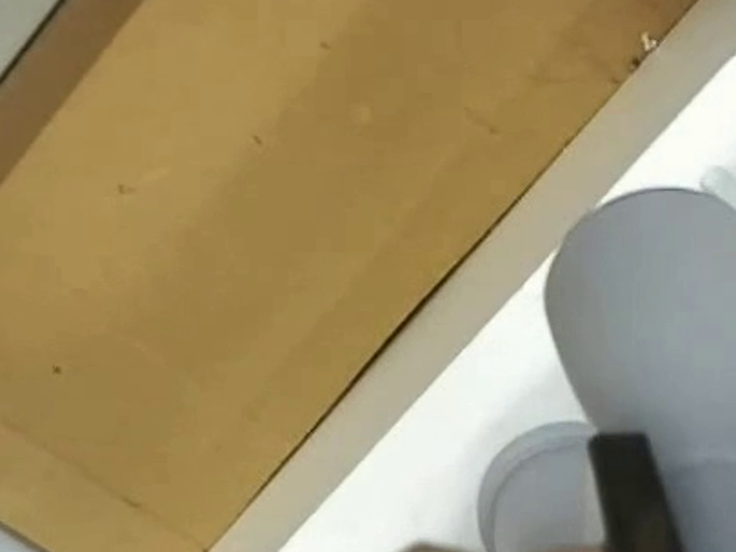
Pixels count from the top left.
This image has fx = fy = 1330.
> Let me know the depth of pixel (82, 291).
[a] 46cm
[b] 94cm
a
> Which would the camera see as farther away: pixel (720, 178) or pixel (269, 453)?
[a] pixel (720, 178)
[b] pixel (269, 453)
b
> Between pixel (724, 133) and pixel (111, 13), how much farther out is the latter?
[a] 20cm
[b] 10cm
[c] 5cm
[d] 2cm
b
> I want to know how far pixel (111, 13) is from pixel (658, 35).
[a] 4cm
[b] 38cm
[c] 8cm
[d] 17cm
d
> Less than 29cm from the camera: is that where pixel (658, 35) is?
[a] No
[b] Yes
a
